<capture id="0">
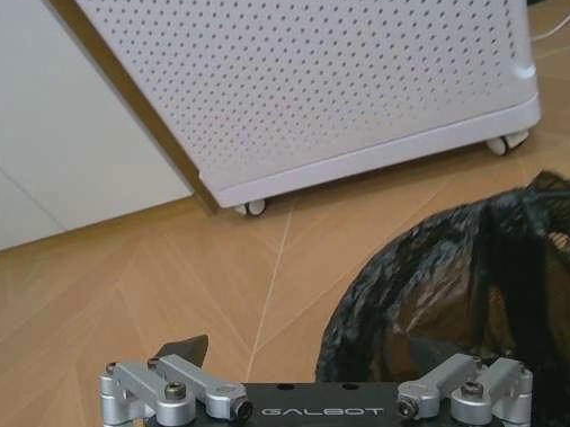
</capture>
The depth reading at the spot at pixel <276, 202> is 903 millimeters.
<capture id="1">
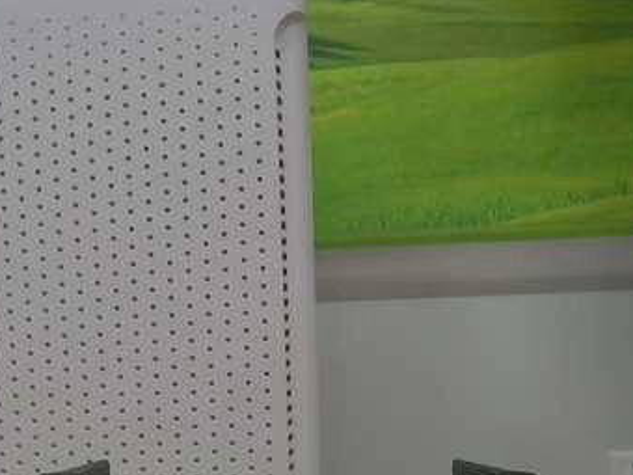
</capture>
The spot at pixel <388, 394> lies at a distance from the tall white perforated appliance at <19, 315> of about 697 millimeters.
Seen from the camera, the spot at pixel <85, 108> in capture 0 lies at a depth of 857 millimeters.
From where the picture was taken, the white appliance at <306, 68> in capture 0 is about 670 millimeters away.
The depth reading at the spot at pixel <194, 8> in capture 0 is 642 millimeters.
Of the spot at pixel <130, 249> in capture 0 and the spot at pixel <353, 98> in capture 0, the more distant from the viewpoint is the spot at pixel <130, 249> in capture 0.
